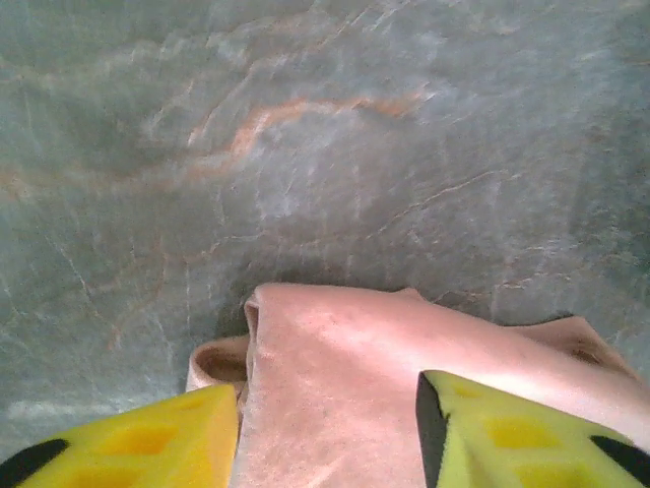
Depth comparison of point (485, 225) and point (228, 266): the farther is point (485, 225).
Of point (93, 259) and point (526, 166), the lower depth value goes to point (93, 259).
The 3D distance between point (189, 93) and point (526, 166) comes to 16.5 cm.
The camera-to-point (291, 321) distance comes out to 13.4 cm.
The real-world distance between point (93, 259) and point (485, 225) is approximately 17.4 cm.
